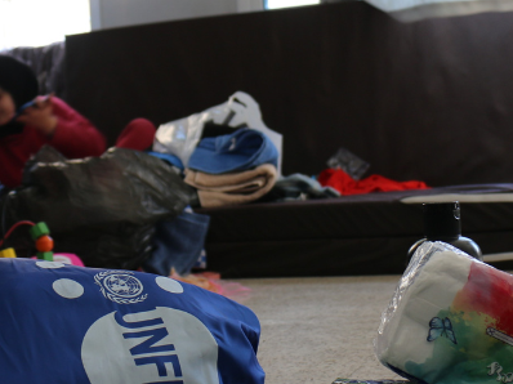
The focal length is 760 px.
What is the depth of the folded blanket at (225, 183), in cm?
288.9
